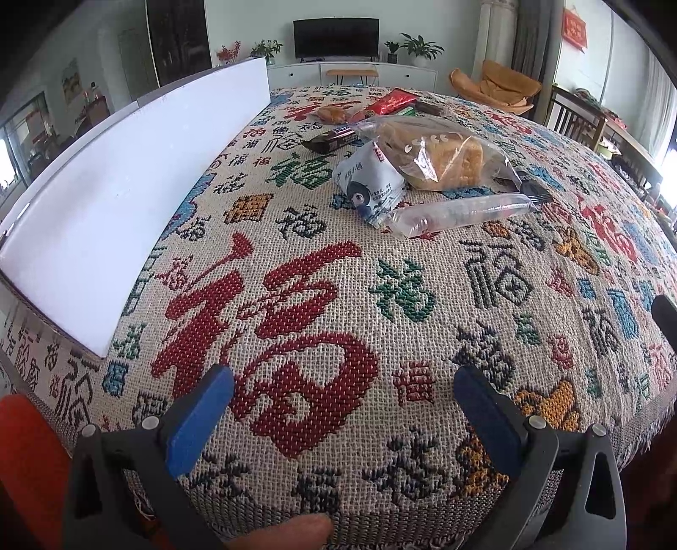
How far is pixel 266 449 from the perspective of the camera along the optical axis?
95mm

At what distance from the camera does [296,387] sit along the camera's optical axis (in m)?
0.113

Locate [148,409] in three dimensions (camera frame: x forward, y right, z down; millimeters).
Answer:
(100, -103, 63)

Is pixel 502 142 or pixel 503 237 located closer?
pixel 503 237

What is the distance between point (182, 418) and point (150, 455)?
0.067ft

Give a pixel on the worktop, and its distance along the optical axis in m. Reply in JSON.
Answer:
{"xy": [486, 305], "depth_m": 0.136}

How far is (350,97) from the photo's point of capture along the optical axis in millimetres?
389

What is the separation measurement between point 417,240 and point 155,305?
0.585 feet

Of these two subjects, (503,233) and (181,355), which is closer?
(181,355)

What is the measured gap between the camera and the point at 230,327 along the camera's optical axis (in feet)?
0.426

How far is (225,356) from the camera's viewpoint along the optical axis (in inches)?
4.74

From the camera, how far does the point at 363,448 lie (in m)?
0.096

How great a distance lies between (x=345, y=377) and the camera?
11.6cm

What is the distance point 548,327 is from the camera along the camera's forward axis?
12.5cm

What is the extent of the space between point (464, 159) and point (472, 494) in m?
0.221

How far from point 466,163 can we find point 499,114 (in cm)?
49.4

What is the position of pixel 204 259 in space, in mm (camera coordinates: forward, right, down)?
(158, -93, -22)

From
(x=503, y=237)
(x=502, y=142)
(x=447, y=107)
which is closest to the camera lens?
(x=503, y=237)
